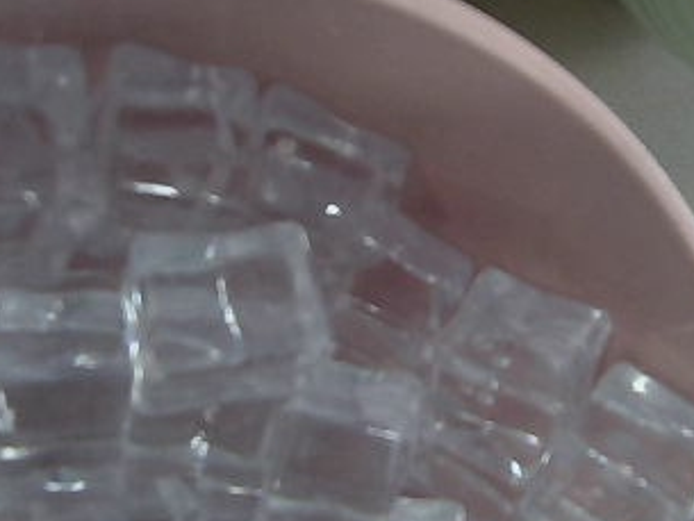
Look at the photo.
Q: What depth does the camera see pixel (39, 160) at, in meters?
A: That's 0.139 meters.
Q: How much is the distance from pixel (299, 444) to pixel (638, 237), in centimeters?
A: I get 6.1 centimeters.
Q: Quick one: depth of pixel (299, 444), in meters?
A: Maybe 0.164 meters.
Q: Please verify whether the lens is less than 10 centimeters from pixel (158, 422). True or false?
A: False
